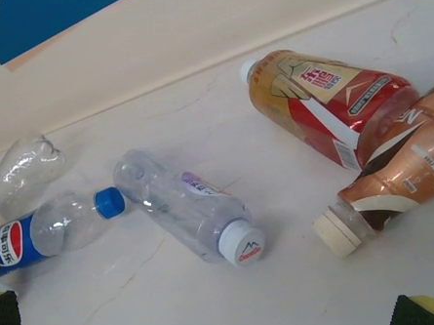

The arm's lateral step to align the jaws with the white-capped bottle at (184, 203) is 1.6 cm to the left.
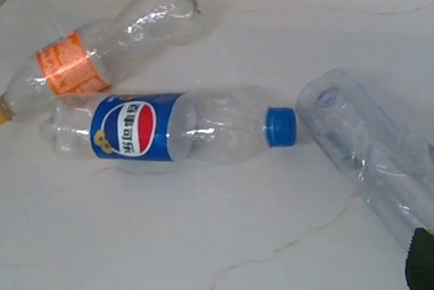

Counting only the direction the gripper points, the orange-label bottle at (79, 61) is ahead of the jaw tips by 34.5 cm.
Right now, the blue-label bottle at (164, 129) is 26.3 cm from the gripper tips.
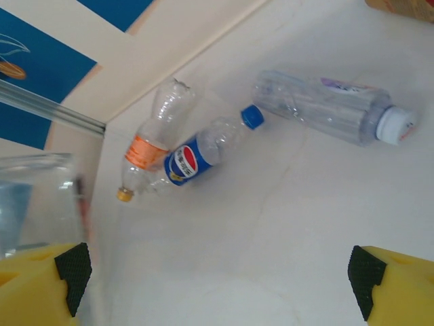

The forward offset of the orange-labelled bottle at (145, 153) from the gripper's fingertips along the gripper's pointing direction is 37.1 cm.
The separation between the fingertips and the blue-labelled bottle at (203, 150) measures 29.2 cm.
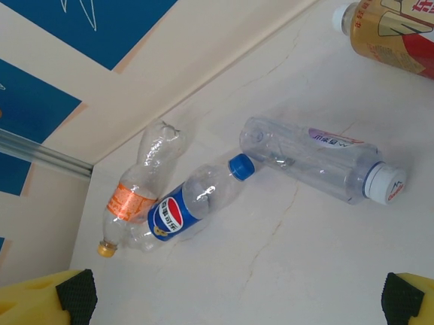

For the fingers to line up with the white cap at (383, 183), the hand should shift 11.4 cm to the right.
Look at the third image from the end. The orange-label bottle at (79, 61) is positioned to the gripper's left.
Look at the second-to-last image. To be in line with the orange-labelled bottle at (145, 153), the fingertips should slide 13.3 cm to the left.
